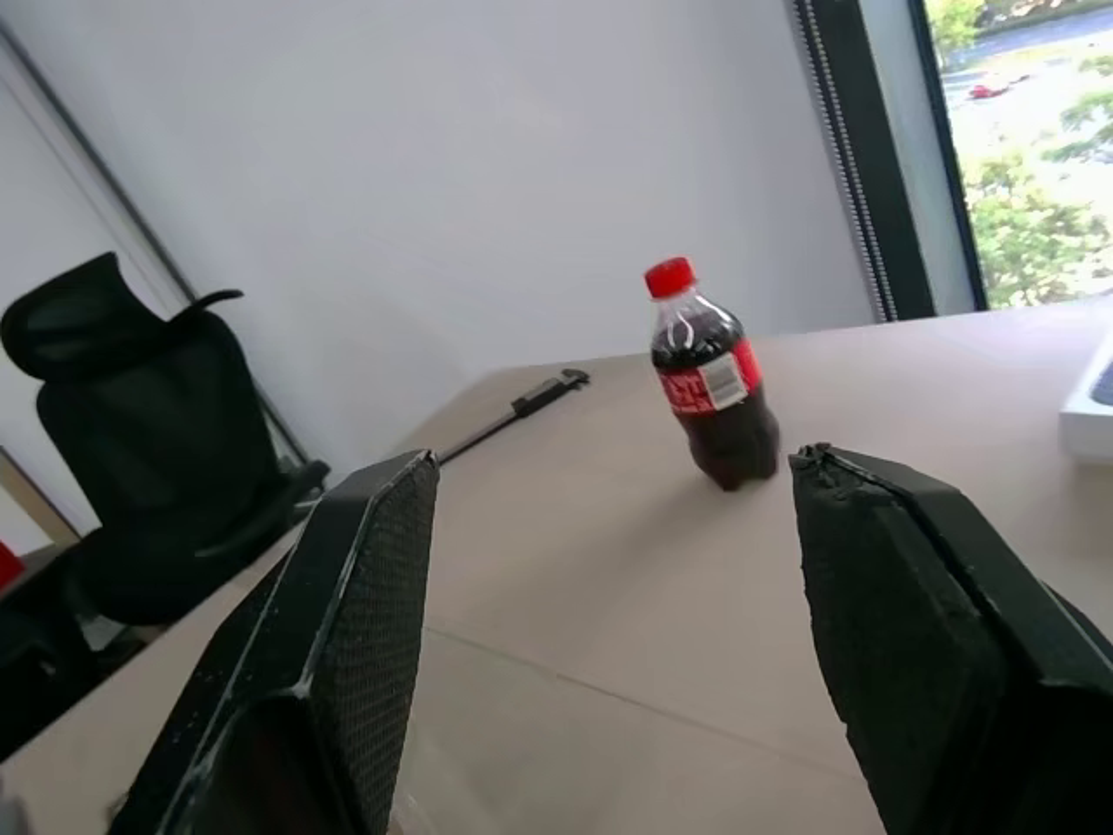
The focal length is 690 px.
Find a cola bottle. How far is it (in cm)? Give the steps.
Location: (701, 352)
Edge pixels: (664, 261), (751, 479)
Apparent size = √((751 - 664)² + (479 - 261)²) = 235 px
True size ≈ 14.9 cm
Depth = focal length × true size / apparent size = 690 × 14.9 / 235 = 43.7 cm
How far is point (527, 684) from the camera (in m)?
0.385
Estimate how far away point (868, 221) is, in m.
0.724
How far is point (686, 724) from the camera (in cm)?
31.6
